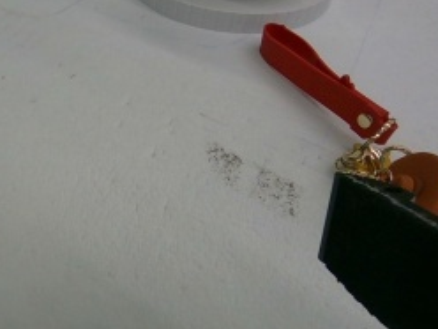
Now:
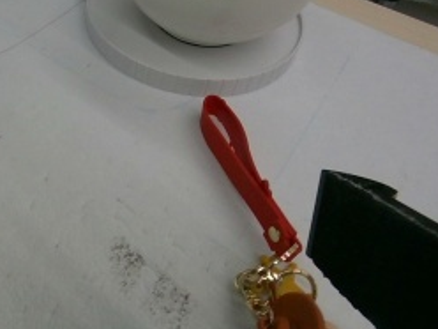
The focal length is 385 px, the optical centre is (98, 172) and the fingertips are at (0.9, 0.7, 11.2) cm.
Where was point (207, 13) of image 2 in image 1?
out of view
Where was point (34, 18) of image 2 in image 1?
out of view
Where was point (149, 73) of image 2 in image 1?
[204, 14]
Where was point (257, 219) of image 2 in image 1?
[340, 117]
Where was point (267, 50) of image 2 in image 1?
out of view
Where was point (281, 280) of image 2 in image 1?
[382, 157]
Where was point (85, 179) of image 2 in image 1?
[165, 101]
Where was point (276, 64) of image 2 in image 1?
out of view
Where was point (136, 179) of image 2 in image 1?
[214, 98]
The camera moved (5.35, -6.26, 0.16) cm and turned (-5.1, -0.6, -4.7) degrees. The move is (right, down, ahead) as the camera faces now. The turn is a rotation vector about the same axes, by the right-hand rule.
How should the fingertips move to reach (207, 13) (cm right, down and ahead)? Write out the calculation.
In image 1: out of view, so can't triangulate
Estimated depth ≈ 22.2 cm
Right of the camera = (x − centre x) × depth ÷ focal length = (207 − 98) × 22.2 ÷ 385 = 6.3 cm
Down from the camera = (y − centre y) × depth ÷ focal length = (13 − 172) × 22.2 ÷ 385 = -9.2 cm
Offset = (right, down, depth) − fingertips = (6.3, -9.2, 22.2) − (0.9, 0.7, 11.2) = (5.4, -9.9, 11.0) cm
Would closing now pinch that exact spot? no
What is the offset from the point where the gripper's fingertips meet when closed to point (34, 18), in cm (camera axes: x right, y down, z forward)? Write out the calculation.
In image 1: out of view, so can't triangulate
Estimated depth ≈ 30.3 cm
Right of the camera = (x − centre x) × depth ÷ focal length = (34 − 98) × 30.3 ÷ 385 = -5.0 cm
Down from the camera = (y − centre y) × depth ÷ focal length = (18 − 172) × 30.3 ÷ 385 = -12.1 cm
Offset = (right, down, depth) − fingertips = (-5.0, -12.1, 30.3) − (0.9, 0.7, 11.2) = (-5.9, -12.8, 19.1) cm
Would closing now pinch that exact spot? no
